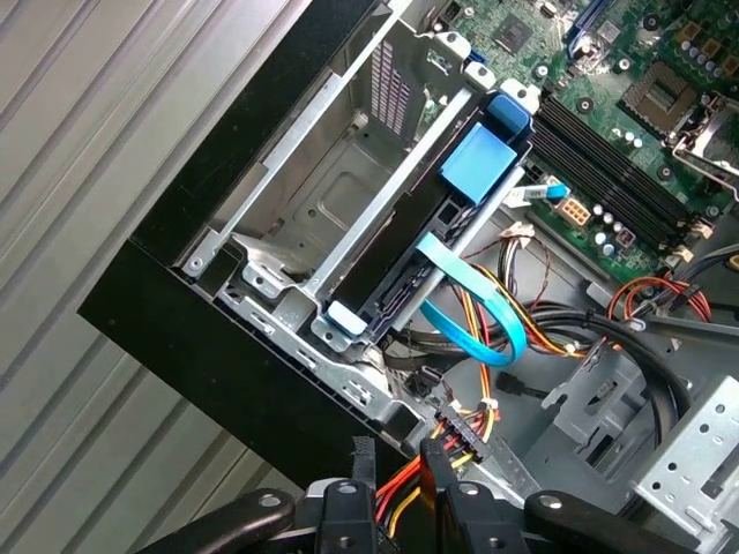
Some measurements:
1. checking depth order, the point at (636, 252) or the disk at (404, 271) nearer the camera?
the disk at (404, 271)
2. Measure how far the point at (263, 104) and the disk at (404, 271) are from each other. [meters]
0.084 m
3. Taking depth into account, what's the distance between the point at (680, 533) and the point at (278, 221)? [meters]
0.288 m
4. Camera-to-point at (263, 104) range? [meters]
0.166 m
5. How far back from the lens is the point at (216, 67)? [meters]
0.340 m
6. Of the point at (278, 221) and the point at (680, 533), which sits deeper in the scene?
the point at (278, 221)
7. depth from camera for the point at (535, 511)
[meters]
0.103 m
